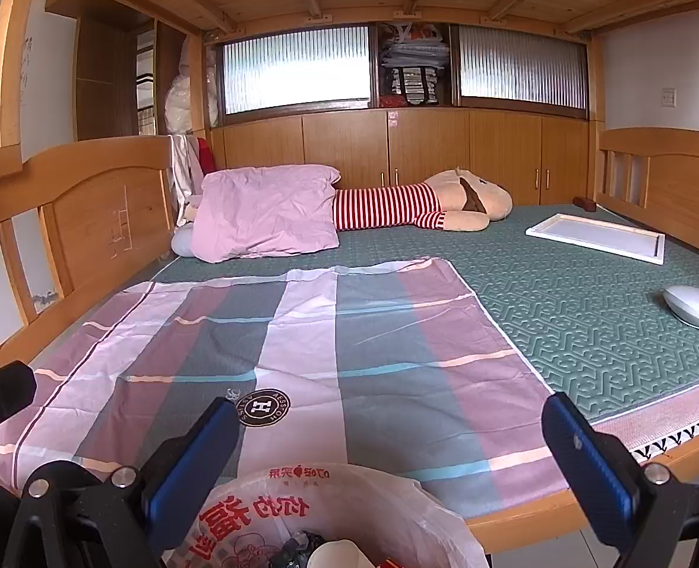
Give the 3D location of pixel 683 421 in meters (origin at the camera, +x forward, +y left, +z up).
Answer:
(0.317, -0.454, -0.190)

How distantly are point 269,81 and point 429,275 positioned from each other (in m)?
1.296

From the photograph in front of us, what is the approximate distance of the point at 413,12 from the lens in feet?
4.149

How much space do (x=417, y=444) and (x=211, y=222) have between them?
3.231 ft

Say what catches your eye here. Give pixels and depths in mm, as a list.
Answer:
- flat white-framed board [597, 235]: 1082 mm
- round trash bin [338, 508]: 296 mm
- red-and-white striped shirt [416, 203]: 1294 mm
- wooden bunk bed [522, 520]: 294 mm
- green patterned mattress [582, 313]: 617 mm
- pink pillow [264, 212]: 1169 mm

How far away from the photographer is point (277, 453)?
393mm

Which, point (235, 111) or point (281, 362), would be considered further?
point (235, 111)

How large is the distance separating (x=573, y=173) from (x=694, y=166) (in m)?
0.769

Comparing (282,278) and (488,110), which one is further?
(488,110)

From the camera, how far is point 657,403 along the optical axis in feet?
1.172

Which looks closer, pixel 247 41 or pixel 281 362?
pixel 281 362

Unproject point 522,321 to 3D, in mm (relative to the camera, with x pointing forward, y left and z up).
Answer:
(618, -316, -69)

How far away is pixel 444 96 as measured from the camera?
1.591m

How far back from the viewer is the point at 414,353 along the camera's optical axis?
0.565 m

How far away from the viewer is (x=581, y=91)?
1.413 m

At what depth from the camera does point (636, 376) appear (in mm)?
417

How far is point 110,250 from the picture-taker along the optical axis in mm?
899

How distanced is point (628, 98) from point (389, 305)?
1544 millimetres
